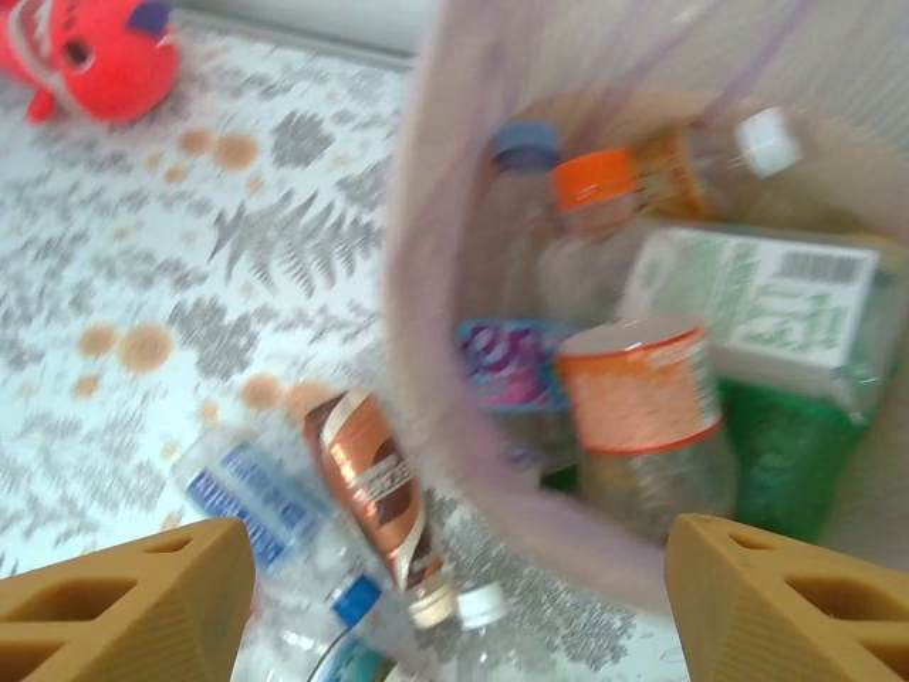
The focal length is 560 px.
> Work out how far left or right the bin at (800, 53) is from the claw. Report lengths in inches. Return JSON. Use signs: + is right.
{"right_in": 5.9}
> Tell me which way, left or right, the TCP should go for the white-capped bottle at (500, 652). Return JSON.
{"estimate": "right"}
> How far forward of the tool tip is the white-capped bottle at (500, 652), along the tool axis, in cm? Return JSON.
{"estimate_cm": 18.0}
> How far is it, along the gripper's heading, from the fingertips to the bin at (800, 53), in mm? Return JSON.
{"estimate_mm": 202}
